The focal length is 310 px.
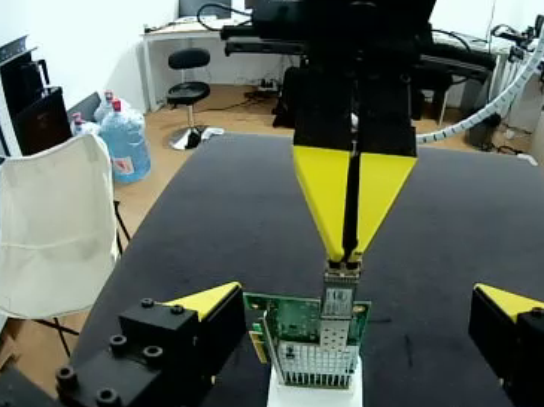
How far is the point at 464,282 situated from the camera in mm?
306

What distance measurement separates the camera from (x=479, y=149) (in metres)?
1.928

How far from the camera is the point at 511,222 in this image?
36.5 centimetres

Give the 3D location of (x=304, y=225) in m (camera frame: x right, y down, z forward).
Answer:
(0.042, 0.029, 0.407)

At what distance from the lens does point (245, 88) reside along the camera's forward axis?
120.39 inches

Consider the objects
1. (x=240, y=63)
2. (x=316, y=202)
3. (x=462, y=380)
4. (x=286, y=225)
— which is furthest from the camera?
(x=240, y=63)

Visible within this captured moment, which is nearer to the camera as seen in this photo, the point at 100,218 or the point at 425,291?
the point at 425,291

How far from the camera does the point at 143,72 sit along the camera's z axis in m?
2.536

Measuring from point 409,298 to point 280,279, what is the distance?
0.141 metres

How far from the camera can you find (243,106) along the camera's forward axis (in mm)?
2724

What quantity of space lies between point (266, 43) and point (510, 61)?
8.130ft

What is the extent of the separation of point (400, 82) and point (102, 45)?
2552mm

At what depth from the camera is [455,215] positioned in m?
0.394

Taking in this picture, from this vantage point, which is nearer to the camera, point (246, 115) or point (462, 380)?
point (462, 380)

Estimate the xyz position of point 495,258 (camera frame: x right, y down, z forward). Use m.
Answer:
(0.277, 0.079, 0.321)

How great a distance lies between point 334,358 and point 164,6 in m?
3.214

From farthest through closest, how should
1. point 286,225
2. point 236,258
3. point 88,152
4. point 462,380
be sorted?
1. point 88,152
2. point 286,225
3. point 236,258
4. point 462,380

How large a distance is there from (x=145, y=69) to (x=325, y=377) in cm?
294.4

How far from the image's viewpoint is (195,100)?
196.1 cm

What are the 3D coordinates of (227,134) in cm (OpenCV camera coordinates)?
(-9.4, -13.5, 62.2)

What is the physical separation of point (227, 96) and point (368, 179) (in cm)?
306.5

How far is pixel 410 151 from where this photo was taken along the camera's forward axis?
0.352 ft
